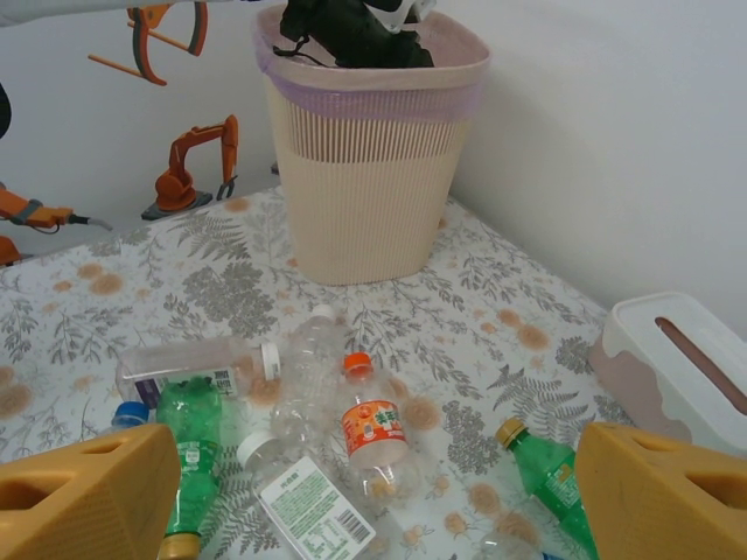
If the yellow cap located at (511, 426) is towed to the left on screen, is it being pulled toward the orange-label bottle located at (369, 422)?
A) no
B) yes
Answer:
B
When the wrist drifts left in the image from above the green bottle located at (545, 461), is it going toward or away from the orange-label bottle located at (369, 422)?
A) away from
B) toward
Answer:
B
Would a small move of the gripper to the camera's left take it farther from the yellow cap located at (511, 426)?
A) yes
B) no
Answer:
A
